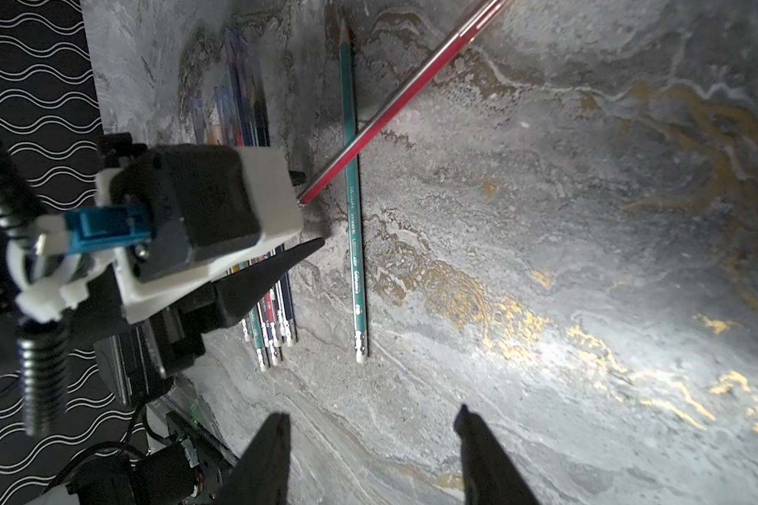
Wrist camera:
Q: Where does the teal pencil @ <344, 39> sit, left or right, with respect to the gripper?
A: Left
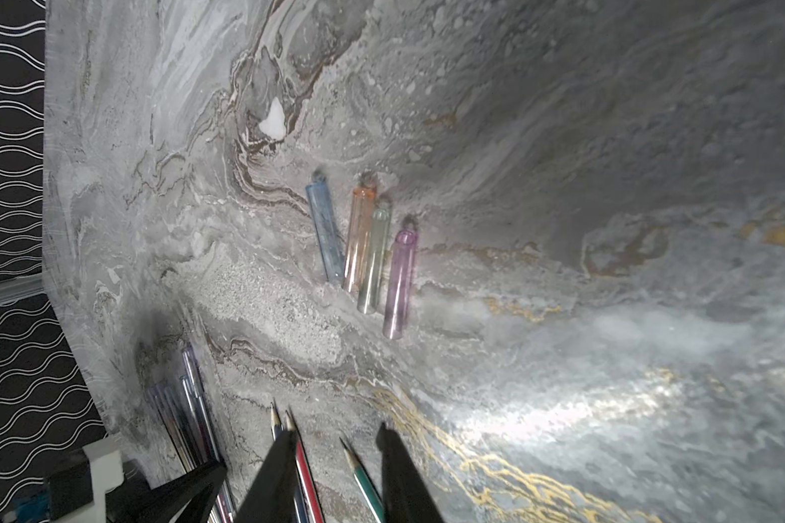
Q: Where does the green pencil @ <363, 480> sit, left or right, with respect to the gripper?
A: Right
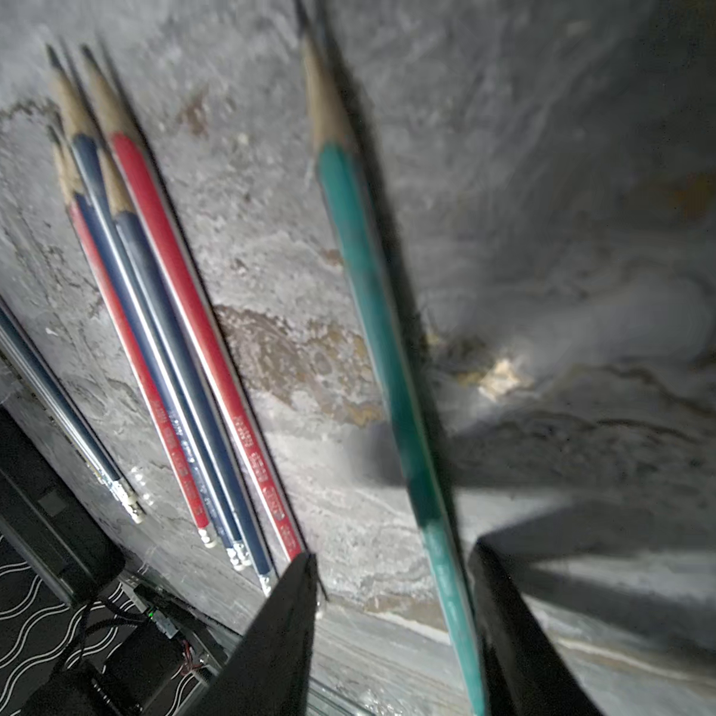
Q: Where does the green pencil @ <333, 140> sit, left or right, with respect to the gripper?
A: Left
